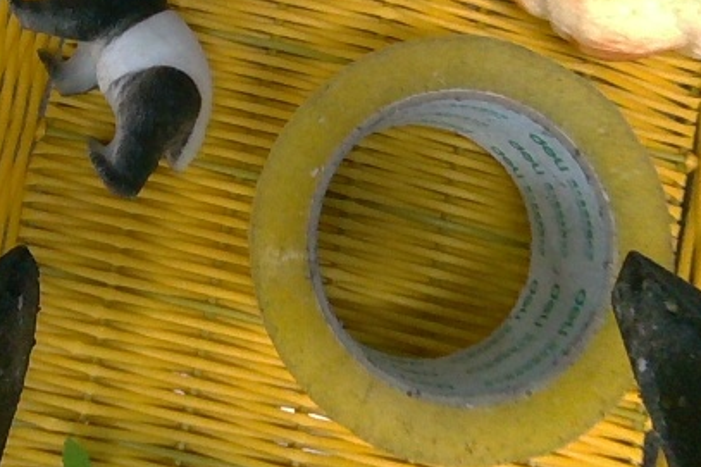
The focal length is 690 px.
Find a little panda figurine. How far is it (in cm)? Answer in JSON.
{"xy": [128, 56], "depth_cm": 19.2}
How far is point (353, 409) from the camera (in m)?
0.168
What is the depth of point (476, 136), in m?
0.217
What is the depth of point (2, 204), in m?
0.209
